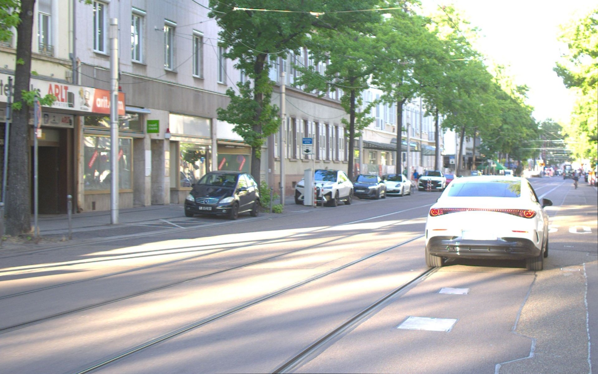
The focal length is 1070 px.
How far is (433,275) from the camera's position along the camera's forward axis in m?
16.2

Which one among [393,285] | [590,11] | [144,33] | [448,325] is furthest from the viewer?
[590,11]

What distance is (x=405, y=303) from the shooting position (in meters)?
12.4

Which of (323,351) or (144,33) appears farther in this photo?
(144,33)

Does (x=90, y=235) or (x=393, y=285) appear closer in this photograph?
(x=393, y=285)

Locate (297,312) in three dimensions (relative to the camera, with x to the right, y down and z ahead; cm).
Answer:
(1, 141, 1166)

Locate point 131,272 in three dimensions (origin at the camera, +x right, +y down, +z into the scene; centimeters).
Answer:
(-254, 136, 1637)

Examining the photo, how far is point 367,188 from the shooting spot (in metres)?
60.2

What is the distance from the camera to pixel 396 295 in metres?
13.2

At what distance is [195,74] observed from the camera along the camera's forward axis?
45.3 meters

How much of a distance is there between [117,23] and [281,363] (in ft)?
102

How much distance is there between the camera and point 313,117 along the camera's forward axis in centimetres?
6507

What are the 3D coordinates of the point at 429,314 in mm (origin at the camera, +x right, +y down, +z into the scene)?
(1438, 1408, 11560)

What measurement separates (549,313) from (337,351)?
3748mm

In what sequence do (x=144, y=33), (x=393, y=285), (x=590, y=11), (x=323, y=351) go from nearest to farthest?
(x=323, y=351) → (x=393, y=285) → (x=144, y=33) → (x=590, y=11)

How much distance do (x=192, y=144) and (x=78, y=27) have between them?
11.2m

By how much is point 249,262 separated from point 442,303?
653 centimetres

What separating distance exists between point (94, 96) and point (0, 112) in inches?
118

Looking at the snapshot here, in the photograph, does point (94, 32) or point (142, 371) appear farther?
point (94, 32)

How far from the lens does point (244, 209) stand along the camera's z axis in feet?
119

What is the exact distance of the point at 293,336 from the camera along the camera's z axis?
385 inches

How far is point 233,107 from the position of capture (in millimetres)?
50103

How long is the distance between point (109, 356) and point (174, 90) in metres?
34.9
